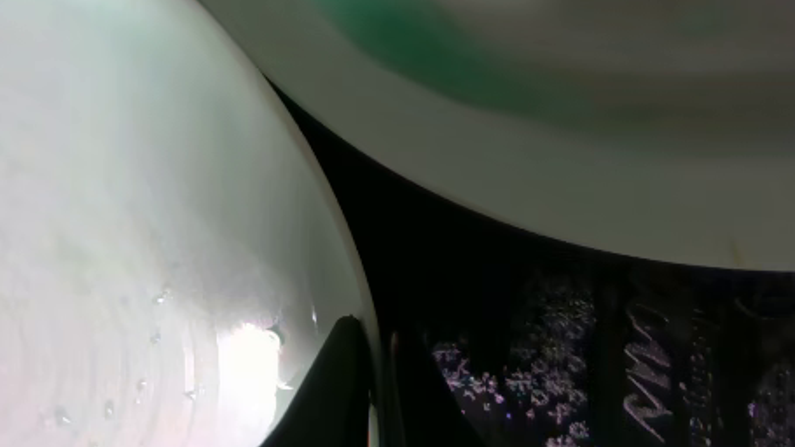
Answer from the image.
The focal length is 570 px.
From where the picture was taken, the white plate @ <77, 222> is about 4.4in away.
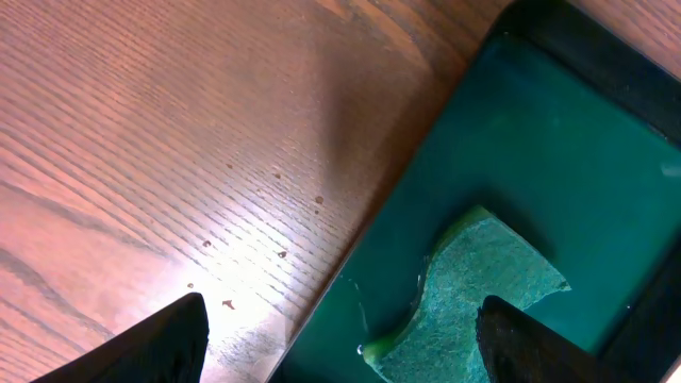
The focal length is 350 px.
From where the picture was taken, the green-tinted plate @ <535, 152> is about 8.5in away.
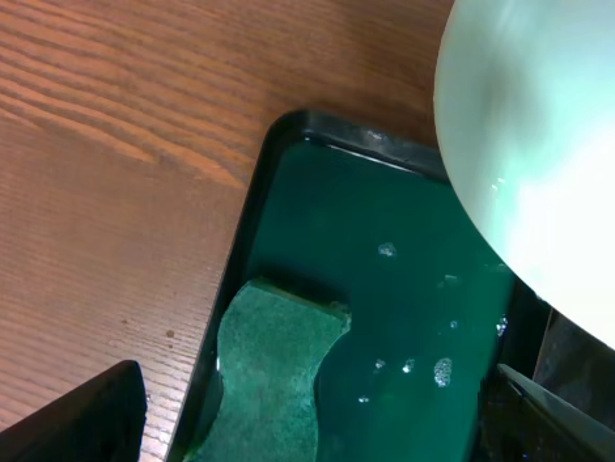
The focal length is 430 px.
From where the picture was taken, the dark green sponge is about 9.6in away.
